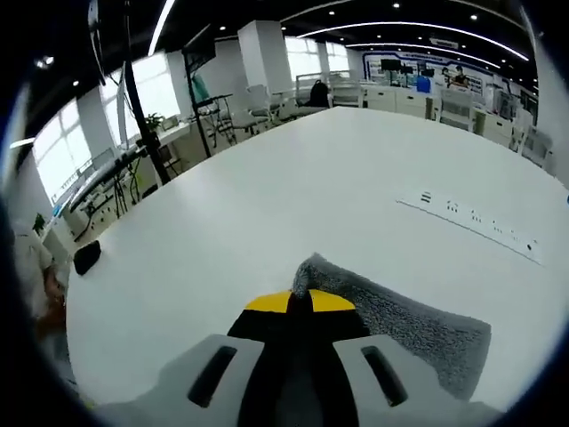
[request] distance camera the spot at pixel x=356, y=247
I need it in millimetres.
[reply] Depth: 174 mm.
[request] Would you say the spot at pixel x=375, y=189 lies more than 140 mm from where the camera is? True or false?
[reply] True.
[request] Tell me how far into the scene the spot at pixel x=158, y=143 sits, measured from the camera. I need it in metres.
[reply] About 0.505 m from the camera.
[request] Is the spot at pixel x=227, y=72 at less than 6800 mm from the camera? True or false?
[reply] True.
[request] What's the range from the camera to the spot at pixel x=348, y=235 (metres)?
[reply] It's about 0.189 m away.
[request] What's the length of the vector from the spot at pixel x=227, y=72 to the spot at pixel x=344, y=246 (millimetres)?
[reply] It's about 4912 mm.
